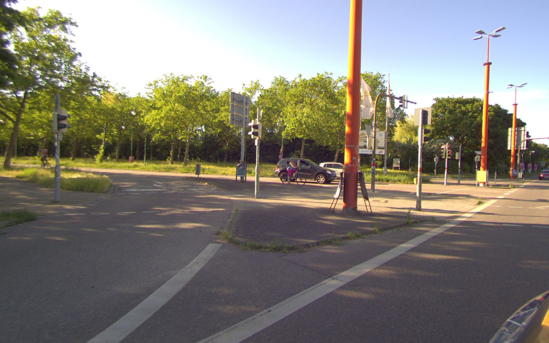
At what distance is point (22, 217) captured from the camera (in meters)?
7.38

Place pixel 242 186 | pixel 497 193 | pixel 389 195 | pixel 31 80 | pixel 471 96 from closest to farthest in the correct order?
pixel 389 195
pixel 242 186
pixel 497 193
pixel 31 80
pixel 471 96

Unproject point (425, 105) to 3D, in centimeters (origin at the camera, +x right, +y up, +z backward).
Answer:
(534, 223, -1101)

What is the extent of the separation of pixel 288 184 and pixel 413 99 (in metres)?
10.7

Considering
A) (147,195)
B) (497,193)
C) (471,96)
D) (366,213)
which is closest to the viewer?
(366,213)

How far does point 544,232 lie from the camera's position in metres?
7.38

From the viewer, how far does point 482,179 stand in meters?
26.7

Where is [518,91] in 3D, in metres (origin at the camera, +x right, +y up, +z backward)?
(33.14, 10.49, -42.68)

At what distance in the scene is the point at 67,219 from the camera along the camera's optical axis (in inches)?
301

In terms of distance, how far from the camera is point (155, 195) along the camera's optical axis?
497 inches

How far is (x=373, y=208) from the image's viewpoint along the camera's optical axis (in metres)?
10.7

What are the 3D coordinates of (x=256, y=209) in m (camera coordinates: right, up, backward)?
(-0.54, -1.10, -9.24)

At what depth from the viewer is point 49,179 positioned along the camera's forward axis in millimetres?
15159

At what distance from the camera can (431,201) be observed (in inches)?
531

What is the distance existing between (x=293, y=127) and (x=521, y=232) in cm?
2375

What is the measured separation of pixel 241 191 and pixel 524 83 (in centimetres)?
4765

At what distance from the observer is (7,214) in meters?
7.42

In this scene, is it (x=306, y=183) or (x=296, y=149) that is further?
(x=296, y=149)

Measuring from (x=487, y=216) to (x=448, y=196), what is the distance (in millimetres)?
5586

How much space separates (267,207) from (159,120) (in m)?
27.0

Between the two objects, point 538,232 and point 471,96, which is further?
point 471,96

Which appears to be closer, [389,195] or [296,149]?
[389,195]

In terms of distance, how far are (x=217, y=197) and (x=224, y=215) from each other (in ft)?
12.5
